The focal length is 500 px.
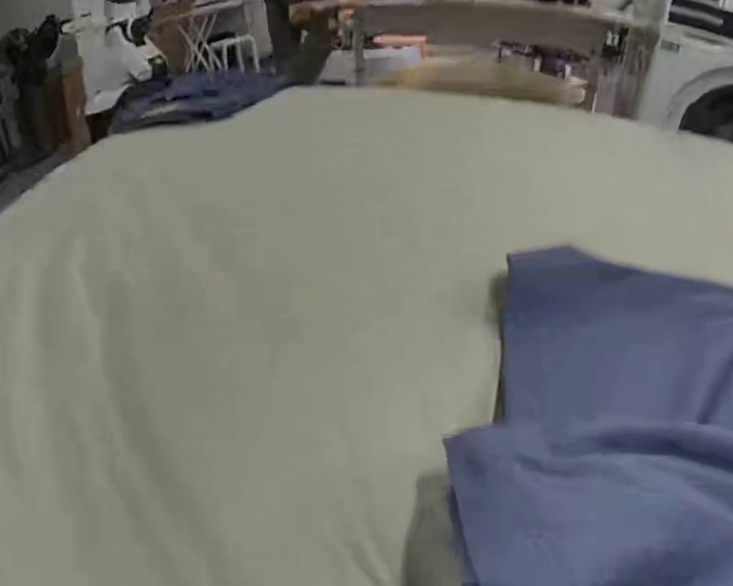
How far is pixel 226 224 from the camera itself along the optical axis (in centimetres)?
46.0

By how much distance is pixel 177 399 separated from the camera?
0.28 meters

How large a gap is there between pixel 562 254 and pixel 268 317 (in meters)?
0.20

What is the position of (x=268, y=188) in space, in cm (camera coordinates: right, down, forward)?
(-10.4, -10.9, 52.3)

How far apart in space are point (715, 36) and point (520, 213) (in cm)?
107.9

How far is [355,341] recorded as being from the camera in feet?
1.01

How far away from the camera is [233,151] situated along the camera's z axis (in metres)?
0.65

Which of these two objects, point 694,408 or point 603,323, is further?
point 603,323

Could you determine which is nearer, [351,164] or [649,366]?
[649,366]

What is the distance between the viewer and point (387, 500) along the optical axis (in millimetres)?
213

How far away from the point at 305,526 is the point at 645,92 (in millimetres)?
1365

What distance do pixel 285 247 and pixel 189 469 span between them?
0.21 meters

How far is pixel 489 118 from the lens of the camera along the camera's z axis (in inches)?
28.98

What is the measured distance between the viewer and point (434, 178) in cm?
51.7

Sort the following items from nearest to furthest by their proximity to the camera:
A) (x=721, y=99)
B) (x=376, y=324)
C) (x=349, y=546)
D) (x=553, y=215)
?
(x=349, y=546), (x=376, y=324), (x=553, y=215), (x=721, y=99)

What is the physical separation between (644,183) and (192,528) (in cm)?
56.2

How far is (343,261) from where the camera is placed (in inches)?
15.17

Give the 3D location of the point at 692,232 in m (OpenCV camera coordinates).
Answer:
(0.308, -0.077, 0.418)

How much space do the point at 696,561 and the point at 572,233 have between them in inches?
12.83

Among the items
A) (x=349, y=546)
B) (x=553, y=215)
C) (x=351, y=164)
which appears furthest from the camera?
(x=351, y=164)

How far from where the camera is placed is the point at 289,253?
1.323 ft

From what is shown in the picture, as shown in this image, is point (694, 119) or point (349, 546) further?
point (694, 119)

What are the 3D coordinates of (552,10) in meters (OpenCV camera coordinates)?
(0.417, -0.792, 1.186)
